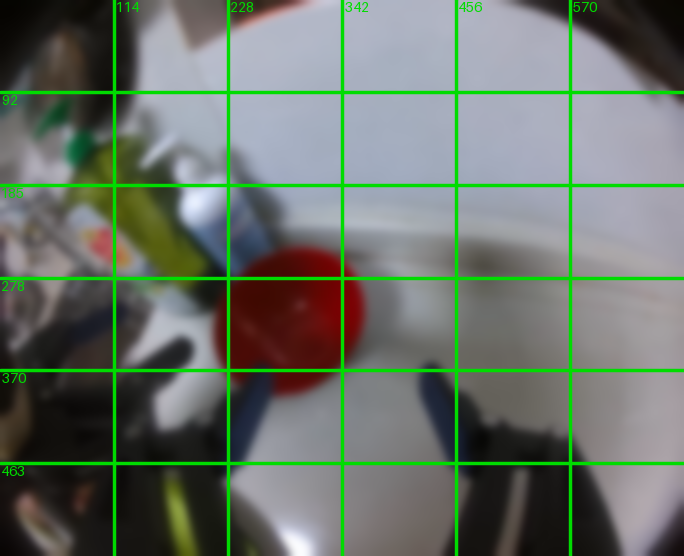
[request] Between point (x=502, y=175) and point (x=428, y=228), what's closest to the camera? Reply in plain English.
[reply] Point (x=502, y=175), it seems.
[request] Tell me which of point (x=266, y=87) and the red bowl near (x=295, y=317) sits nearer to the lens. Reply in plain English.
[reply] point (x=266, y=87)
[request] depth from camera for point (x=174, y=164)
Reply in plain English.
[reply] 6.0 inches, roughly.
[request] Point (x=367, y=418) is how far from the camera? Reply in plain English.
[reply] About 7.2 inches from the camera.
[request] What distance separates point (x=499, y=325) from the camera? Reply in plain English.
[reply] It's 7.8 inches away.
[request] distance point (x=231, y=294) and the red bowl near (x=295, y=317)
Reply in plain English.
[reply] Just about 2.3 inches.
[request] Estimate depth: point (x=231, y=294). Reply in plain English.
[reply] Roughly 7.8 inches.
